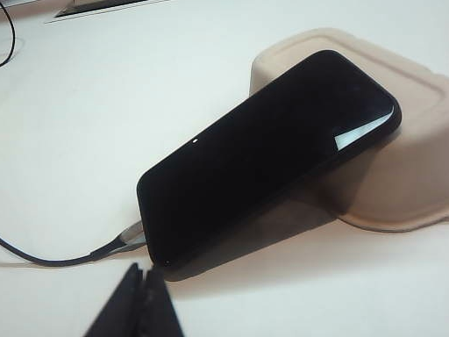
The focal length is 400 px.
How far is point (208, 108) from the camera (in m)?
0.374
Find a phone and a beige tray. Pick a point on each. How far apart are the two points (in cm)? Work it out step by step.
Phone: at (321, 112), depth ≈ 23.1 cm
Beige tray: at (399, 187), depth ≈ 21.7 cm
Gap in the image plane ≈ 5.5 cm
Depth gap = 23.1 - 21.7 = 1.4 cm
Straight-line distance = √(gap in the image plane² + depth gap²) = √(5.5² + 1.4²) = 5.7 cm
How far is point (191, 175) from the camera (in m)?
0.256
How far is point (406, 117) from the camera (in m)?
0.222
